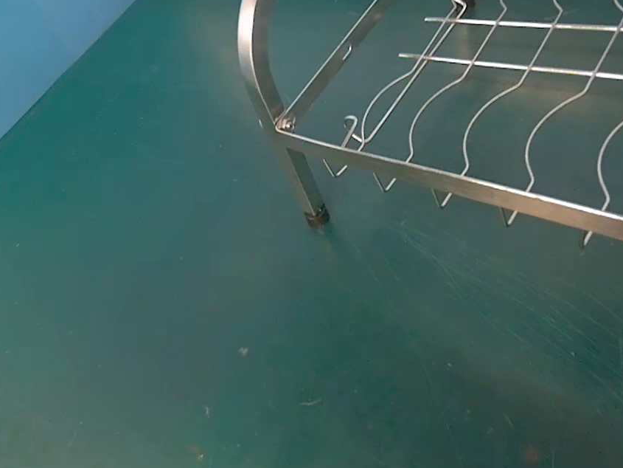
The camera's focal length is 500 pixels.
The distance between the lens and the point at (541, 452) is 23.0 centimeters.
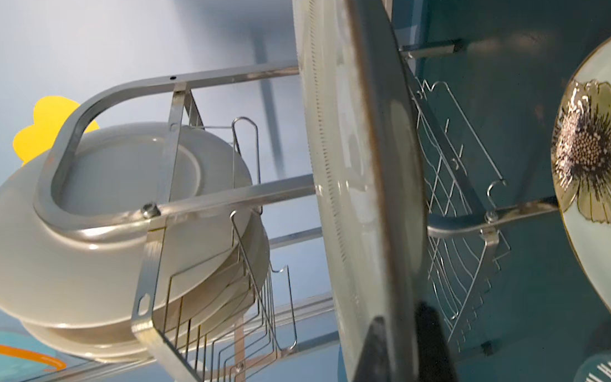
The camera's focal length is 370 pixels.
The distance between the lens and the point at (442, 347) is 8.2 centimeters.
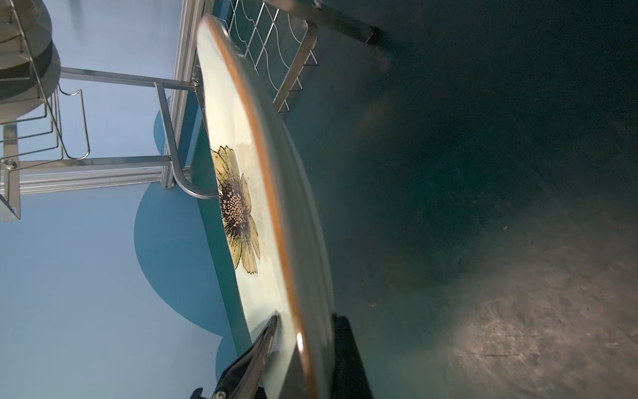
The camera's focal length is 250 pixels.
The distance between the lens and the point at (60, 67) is 26.0 centimeters.
